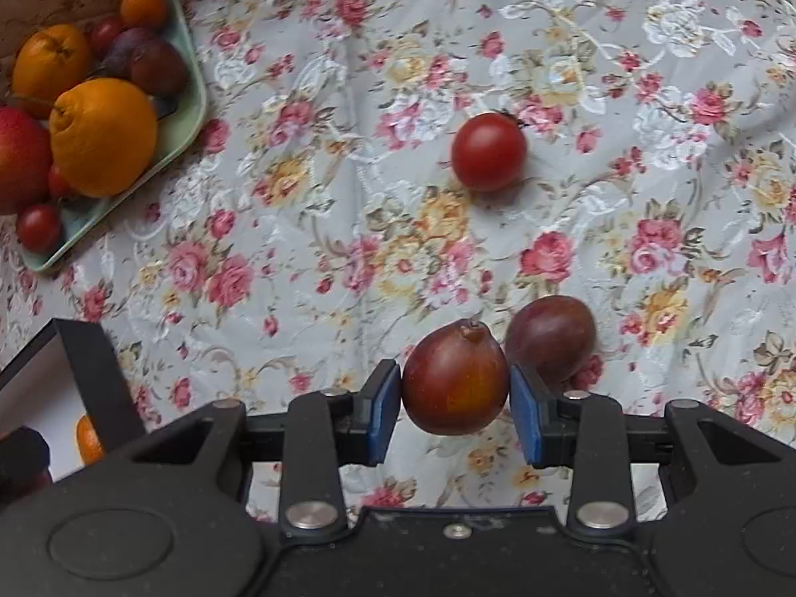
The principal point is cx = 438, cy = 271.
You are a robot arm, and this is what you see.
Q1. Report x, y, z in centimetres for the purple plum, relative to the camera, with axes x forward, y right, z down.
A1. (18.2, 3.4, 3.3)

